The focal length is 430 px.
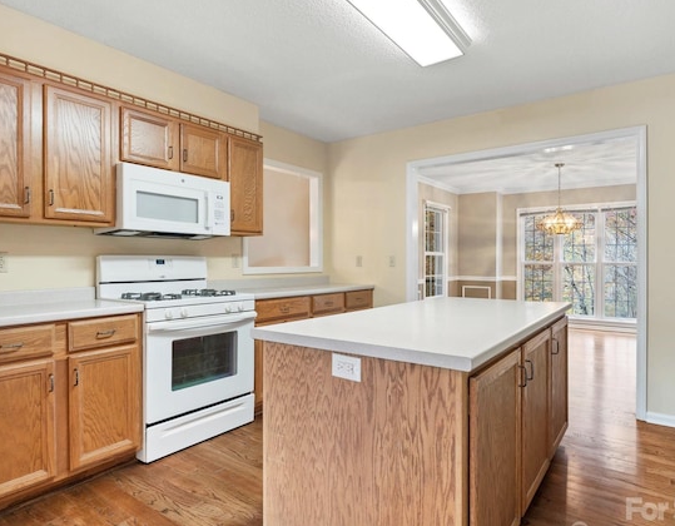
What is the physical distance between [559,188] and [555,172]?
1.13 meters

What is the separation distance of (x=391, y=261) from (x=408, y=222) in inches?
16.8

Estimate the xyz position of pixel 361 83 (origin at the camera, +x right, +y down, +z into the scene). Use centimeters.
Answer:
(18, -132, 314)

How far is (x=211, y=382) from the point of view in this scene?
2.77 m

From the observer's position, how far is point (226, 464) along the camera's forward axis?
244 centimetres

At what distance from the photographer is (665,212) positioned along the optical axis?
2.89m

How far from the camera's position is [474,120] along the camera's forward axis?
3750mm

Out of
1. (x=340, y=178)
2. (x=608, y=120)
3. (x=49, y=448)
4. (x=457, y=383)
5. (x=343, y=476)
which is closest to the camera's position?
(x=457, y=383)

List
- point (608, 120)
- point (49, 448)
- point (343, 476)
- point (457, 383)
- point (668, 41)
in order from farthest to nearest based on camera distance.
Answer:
point (608, 120)
point (668, 41)
point (49, 448)
point (343, 476)
point (457, 383)

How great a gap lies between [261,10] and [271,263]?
2742mm

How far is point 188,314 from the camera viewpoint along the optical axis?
2604 millimetres

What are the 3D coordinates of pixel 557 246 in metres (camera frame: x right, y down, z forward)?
(3.73, -0.29, 7.10)

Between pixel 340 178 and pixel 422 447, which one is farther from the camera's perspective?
pixel 340 178

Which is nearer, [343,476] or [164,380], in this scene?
[343,476]

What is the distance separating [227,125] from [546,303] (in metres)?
2.59

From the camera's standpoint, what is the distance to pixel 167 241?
3.13m

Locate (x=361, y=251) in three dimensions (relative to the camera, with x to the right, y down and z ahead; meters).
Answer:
(0.26, -0.13, 4.52)

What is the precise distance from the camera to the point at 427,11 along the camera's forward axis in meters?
2.13

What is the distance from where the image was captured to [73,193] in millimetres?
2414

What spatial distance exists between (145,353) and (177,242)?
3.32ft

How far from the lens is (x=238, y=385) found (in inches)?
116

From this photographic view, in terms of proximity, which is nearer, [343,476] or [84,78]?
[343,476]

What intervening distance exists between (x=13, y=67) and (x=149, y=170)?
0.79m
